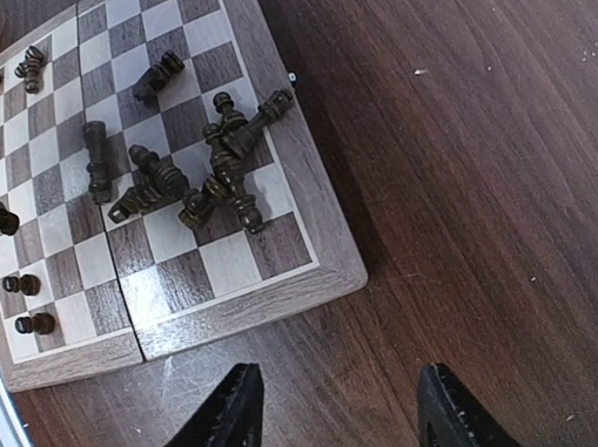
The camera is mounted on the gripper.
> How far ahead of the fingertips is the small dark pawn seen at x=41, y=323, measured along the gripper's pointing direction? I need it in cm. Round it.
Looks like 8 cm.
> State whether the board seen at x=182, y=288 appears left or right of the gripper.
It's left for the board seen at x=182, y=288.
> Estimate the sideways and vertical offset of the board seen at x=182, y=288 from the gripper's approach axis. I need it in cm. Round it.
Move the gripper 9 cm left and 6 cm down.
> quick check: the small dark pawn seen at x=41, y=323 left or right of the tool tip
My answer: left.
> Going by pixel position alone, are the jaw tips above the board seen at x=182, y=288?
No.
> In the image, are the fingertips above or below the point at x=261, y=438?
In the image, the fingertips are above the point at x=261, y=438.
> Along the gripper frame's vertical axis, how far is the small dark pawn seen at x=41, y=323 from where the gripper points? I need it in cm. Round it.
It's 8 cm down in the gripper's frame.
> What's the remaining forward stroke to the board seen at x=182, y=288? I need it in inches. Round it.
About 4 in, forward only.
